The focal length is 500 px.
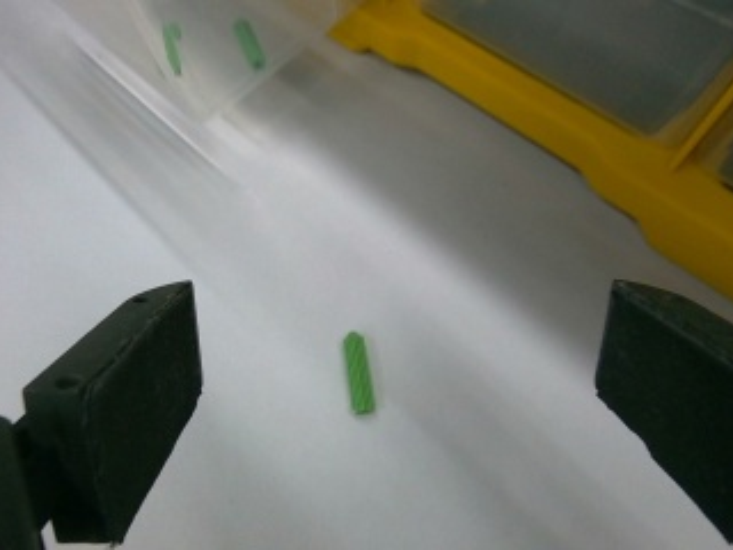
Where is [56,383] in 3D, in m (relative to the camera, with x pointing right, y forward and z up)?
(-0.040, 0.062, -0.014)

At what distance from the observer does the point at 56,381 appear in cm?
6.3

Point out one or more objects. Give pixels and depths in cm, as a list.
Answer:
- small green ribbed peg (360, 374): 15.3 cm

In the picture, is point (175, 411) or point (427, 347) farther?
point (427, 347)

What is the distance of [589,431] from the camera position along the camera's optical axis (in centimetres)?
14.4

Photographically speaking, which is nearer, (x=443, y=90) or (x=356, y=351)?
(x=356, y=351)

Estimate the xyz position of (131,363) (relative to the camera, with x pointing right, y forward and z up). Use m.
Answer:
(-0.034, 0.071, -0.013)

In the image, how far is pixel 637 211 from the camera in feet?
0.53

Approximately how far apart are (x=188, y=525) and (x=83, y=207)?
124 millimetres

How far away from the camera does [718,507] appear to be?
0.07m

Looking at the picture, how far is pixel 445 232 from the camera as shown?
17.6cm

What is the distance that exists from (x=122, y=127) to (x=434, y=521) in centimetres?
19.0

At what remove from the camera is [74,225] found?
185 mm

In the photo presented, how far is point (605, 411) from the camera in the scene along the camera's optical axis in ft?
0.48

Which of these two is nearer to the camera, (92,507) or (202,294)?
(92,507)

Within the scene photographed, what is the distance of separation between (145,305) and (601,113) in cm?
15.0

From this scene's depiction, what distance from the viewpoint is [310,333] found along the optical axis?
162mm

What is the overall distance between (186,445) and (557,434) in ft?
0.36
